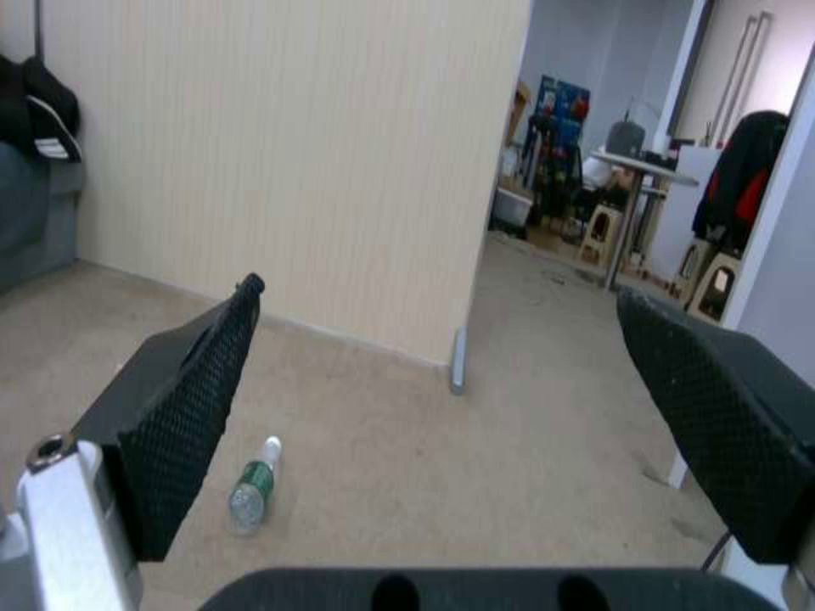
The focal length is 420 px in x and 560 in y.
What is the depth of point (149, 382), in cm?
8.3
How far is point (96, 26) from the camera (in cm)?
113.3
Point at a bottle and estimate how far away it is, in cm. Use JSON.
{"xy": [250, 495], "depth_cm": 65.9}
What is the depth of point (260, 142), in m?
1.20
